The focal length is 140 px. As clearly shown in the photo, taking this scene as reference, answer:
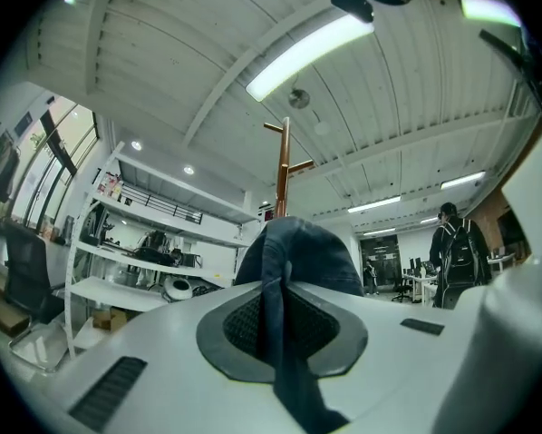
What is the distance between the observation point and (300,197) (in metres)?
3.372

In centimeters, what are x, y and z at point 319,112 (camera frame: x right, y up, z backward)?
(59.0, 129.0, -138.0)

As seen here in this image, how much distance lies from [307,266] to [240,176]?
2.634 m

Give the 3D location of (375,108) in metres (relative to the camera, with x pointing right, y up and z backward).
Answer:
(1.276, 1.334, -1.151)

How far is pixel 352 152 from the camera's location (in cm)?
187.6

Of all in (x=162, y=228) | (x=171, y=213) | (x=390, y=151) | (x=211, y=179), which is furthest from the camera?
(x=171, y=213)

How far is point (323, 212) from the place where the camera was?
4.098 m

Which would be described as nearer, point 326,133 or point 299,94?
point 299,94

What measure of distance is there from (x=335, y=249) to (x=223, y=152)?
250.6cm

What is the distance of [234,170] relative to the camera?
8.023 feet

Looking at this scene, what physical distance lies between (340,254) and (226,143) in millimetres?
2343

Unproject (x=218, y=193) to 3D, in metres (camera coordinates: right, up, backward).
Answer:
(-1.175, 0.521, -2.952)

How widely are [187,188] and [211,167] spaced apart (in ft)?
3.274

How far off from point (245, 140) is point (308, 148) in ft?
3.236

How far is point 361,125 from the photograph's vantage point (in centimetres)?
142.9

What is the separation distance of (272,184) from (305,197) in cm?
95.4

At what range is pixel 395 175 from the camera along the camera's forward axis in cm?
212.1

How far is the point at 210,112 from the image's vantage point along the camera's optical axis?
4.765 ft

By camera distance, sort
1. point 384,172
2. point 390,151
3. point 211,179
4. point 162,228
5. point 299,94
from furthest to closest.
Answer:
1. point 211,179
2. point 384,172
3. point 390,151
4. point 162,228
5. point 299,94

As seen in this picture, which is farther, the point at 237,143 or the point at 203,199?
the point at 237,143

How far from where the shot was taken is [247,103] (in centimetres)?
136.9

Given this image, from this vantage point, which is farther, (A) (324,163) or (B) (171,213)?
(B) (171,213)

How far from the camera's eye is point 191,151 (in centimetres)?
188.6
